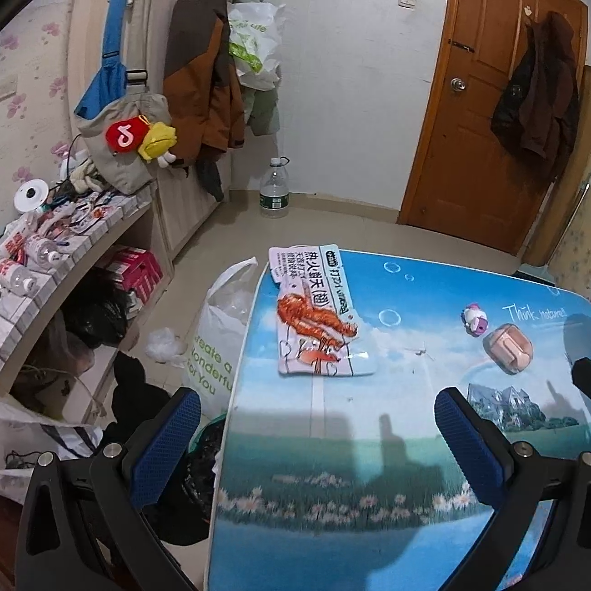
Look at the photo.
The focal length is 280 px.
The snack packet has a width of 2.6 in.
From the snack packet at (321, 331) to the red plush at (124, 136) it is 29.7 in.
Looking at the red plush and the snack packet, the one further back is the red plush.
